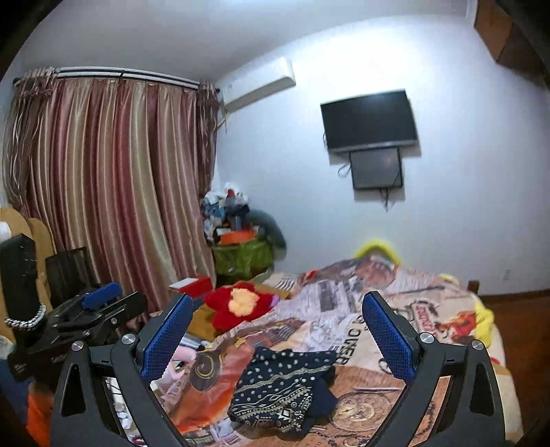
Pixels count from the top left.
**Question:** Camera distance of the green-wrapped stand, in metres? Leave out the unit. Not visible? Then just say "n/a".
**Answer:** 1.78

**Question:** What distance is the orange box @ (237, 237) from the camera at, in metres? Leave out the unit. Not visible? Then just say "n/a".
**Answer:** 1.76

